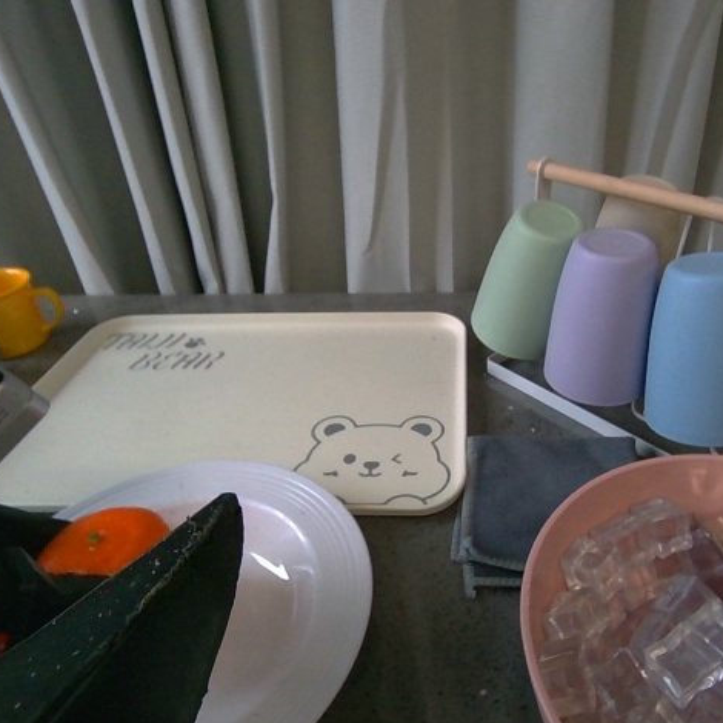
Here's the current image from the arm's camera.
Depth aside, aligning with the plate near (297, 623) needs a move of 8.8 cm to the left and 21.0 cm down.
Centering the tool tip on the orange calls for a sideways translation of 18.6 cm to the left.
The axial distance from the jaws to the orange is 15.2 cm.
